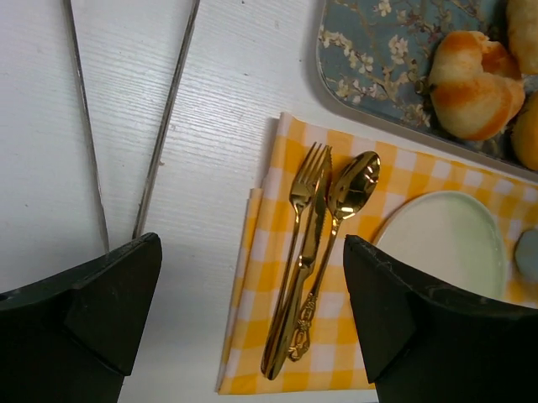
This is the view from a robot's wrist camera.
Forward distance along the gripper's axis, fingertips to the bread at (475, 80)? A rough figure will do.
20 cm
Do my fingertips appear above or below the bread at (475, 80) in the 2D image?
below
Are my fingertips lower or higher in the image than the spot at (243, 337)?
higher
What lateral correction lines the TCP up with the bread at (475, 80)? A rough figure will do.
right 20 cm
